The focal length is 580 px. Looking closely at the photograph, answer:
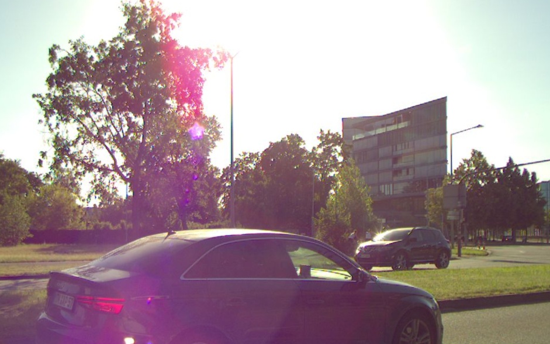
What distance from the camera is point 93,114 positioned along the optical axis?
24.0 meters

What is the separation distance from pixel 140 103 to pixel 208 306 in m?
20.4

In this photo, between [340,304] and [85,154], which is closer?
[340,304]

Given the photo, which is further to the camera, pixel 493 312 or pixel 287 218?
pixel 287 218

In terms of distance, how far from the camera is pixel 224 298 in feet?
15.0

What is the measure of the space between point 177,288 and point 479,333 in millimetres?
5265

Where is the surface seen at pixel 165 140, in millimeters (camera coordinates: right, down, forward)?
(-5068, -1406, 26306)

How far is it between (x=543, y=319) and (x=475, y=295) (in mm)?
2159

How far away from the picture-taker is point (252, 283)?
4.92m

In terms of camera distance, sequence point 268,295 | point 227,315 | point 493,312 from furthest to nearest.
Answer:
1. point 493,312
2. point 268,295
3. point 227,315

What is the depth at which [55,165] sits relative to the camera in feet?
81.6

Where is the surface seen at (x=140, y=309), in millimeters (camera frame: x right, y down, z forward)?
(-991, 974, 4098)

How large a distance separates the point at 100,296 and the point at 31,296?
477mm

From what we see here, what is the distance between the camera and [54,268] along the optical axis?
3.92 meters

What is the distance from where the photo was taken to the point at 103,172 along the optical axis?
25233 mm

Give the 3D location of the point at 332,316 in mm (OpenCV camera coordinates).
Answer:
(511, 1277, 5380)

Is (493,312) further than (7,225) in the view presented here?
No

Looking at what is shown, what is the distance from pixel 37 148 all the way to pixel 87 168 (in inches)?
97.1

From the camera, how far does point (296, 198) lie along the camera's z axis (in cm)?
8076

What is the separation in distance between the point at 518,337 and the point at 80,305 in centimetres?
628

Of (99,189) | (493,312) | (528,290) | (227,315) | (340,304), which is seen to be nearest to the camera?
(227,315)

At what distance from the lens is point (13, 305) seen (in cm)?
357

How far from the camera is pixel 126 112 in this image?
25422mm
